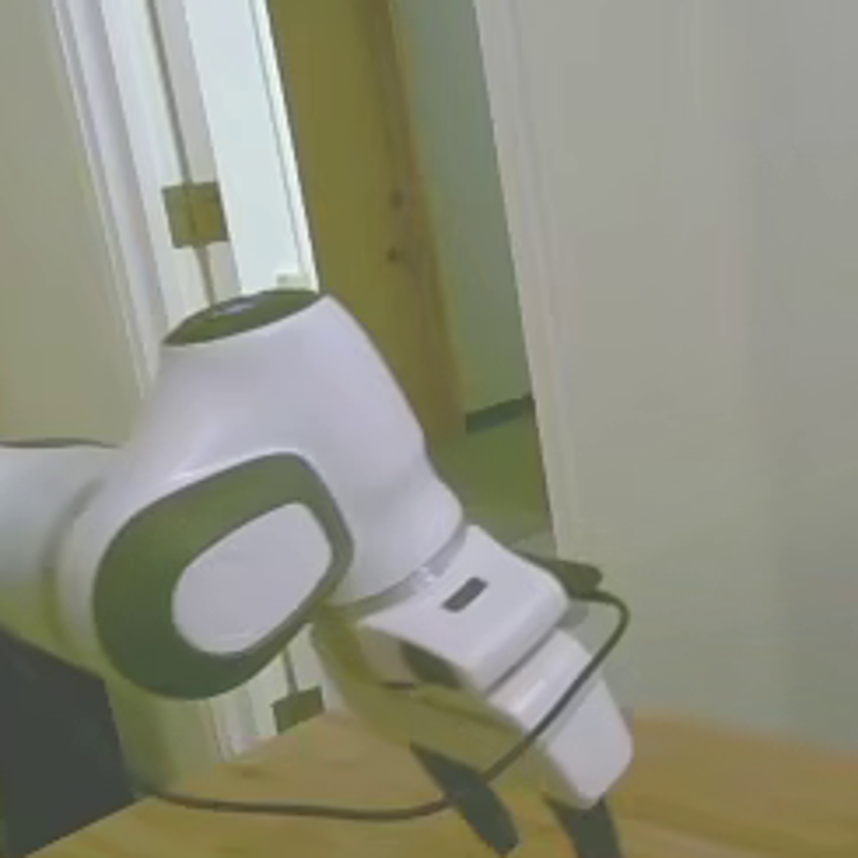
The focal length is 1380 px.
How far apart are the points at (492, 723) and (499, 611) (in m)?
0.067
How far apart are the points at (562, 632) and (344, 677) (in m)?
0.175
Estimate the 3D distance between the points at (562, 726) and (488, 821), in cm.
18.0
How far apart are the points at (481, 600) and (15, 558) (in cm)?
19.6
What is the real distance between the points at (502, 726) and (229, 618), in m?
0.150
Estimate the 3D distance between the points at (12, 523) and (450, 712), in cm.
21.5
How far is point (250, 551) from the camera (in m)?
0.541
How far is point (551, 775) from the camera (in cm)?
63.4
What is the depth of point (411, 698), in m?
0.694
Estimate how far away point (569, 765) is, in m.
0.613
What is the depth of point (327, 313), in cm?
58.0
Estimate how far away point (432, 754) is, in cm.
74.7
